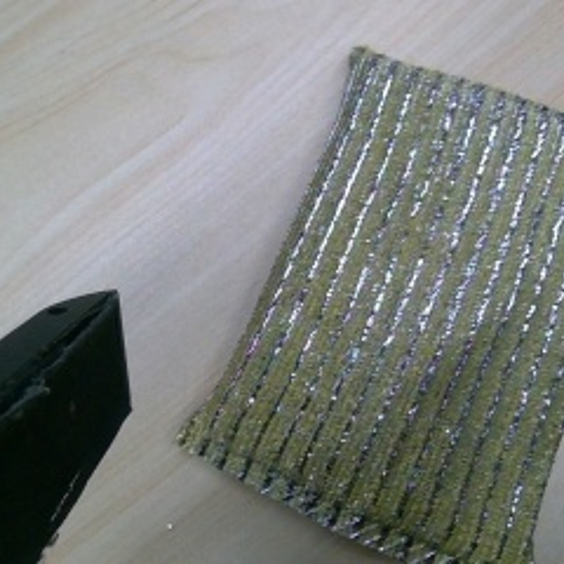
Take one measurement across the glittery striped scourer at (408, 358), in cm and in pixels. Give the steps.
Real span ≈ 13.7 cm
Endpoints: (340, 532), (512, 95)
Span in the image = √((512 − 340)² + (532 − 95)²) = 470 px
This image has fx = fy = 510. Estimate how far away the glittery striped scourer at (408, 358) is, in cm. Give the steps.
Distance = focal length × real span ÷ span in the image = 510 × 13.7 ÷ 470 = 14.9 cm
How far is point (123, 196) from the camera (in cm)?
15.6
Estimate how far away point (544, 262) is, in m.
0.147
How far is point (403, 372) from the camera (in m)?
0.143
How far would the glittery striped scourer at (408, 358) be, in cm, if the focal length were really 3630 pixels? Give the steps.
Distance = focal length × real span ÷ span in the image = 3630 × 13.7 ÷ 470 = 105.8 cm
